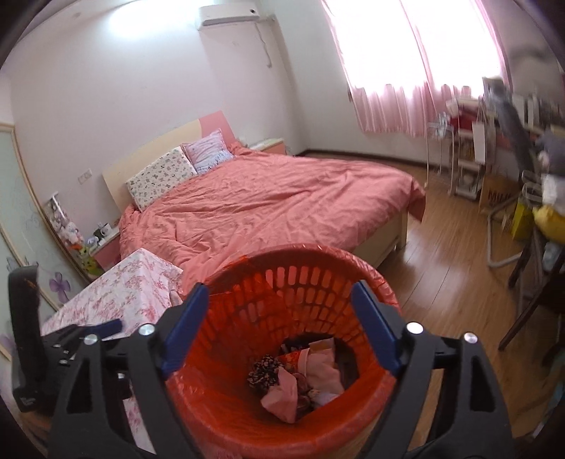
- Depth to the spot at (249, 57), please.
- 83.7 inches
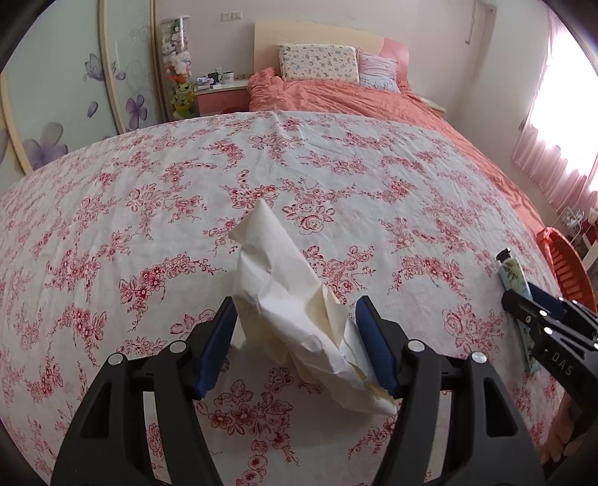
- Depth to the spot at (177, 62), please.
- 48.7 inches
